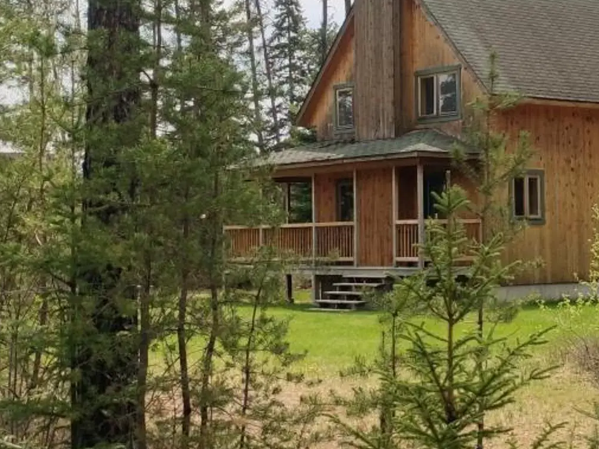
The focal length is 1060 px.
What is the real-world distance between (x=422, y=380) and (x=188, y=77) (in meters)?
2.88

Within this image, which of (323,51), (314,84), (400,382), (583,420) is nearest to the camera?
(400,382)

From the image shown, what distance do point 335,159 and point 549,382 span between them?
10672mm

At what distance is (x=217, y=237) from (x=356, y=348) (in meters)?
8.00

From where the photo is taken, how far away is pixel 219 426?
19.9 ft

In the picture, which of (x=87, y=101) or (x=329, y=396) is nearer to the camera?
(x=87, y=101)

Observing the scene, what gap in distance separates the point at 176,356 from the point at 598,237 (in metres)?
14.9

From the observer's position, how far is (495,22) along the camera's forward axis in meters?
22.0

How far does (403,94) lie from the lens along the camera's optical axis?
22156mm

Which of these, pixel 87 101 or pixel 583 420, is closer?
pixel 87 101

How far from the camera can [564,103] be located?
20256 mm

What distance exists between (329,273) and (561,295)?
4.83 meters

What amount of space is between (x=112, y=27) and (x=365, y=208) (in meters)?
15.8

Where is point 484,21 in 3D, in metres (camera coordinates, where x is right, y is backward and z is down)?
(3.87, -21.84, -4.28)

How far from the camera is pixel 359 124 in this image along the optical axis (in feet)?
75.3

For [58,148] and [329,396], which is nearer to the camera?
[58,148]

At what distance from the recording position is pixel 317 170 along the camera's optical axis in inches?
904

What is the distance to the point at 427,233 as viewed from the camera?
4168mm

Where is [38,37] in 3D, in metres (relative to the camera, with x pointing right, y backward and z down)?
(-1.43, -6.27, -1.06)

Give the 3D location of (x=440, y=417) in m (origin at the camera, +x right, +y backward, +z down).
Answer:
(0.43, -3.24, 0.59)

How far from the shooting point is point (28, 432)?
22.2 feet

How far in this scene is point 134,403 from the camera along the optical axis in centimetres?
604

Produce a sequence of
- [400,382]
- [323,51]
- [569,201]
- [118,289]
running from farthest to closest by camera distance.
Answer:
[323,51]
[569,201]
[118,289]
[400,382]
